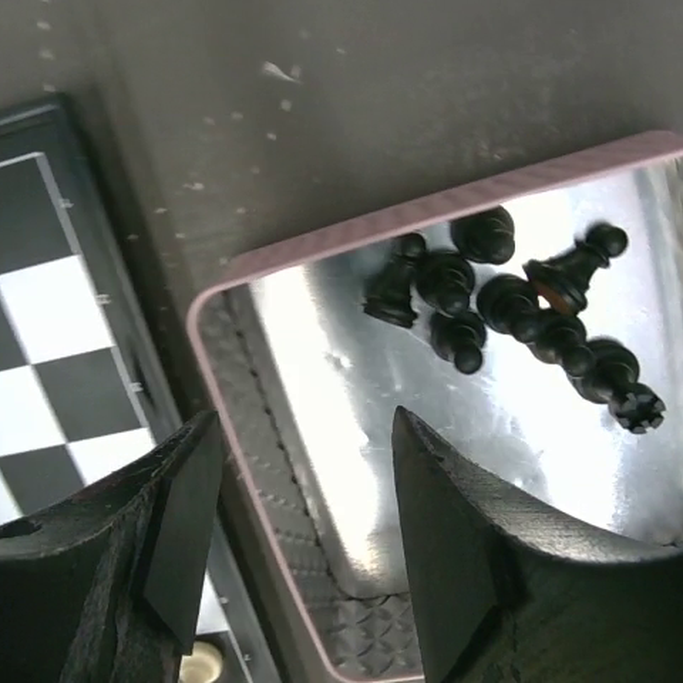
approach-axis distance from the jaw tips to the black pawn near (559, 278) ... 58 mm
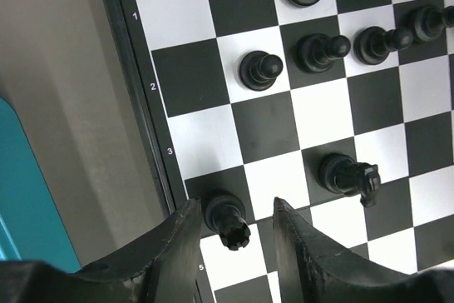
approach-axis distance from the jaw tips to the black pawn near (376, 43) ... 85 mm
